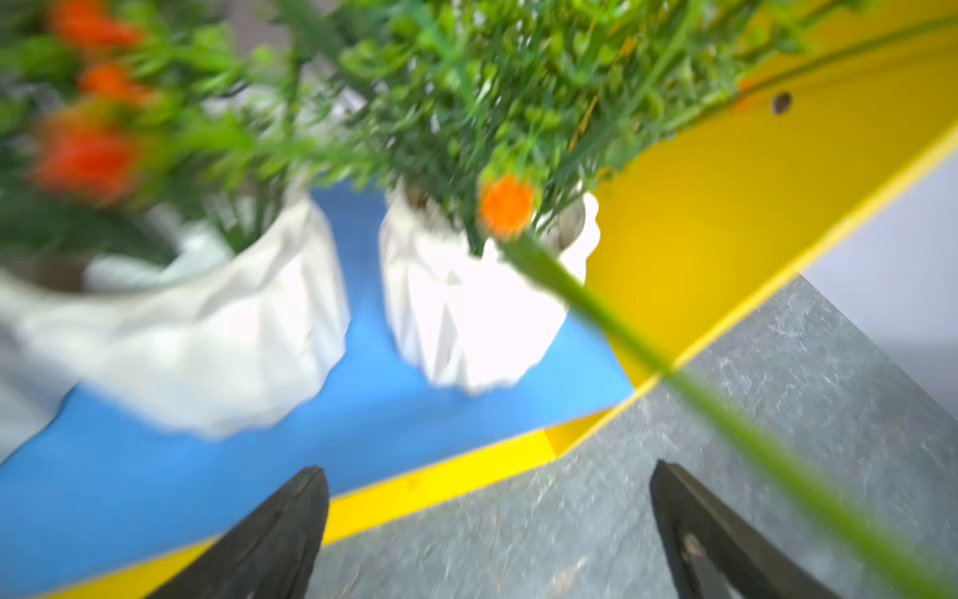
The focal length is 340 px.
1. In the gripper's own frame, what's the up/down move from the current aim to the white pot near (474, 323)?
2.0 cm up.
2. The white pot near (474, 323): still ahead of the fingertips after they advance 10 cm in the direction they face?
No.
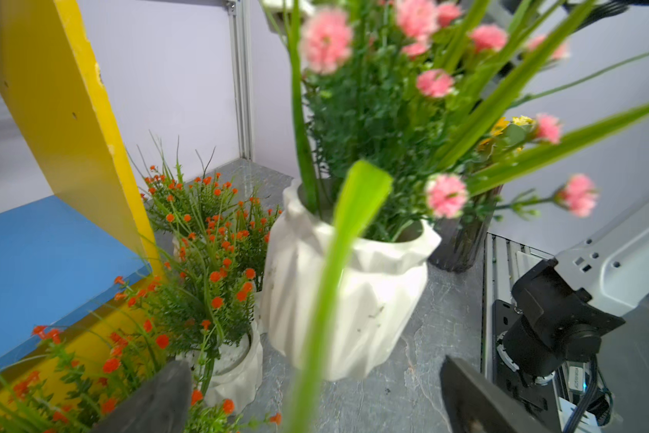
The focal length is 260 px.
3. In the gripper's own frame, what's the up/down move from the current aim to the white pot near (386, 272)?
1.9 cm up.
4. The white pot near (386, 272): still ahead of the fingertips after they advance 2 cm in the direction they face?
Yes.
